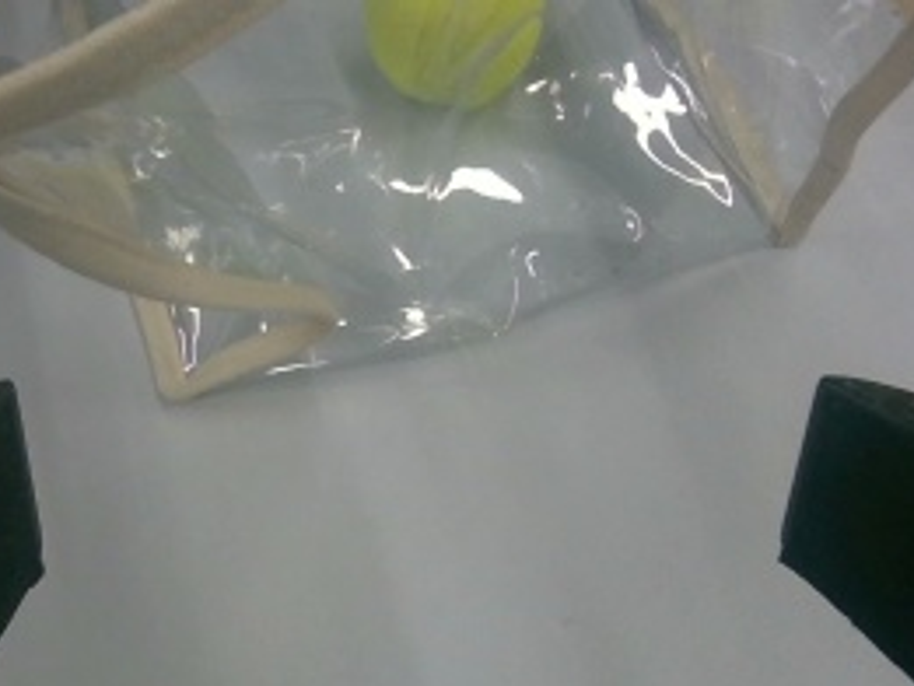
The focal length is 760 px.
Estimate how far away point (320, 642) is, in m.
0.239
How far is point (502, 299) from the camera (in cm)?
28.2
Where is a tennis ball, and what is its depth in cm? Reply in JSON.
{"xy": [453, 47], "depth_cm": 28.0}
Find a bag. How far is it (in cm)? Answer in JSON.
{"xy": [337, 204], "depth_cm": 29.7}
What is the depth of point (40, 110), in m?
0.107
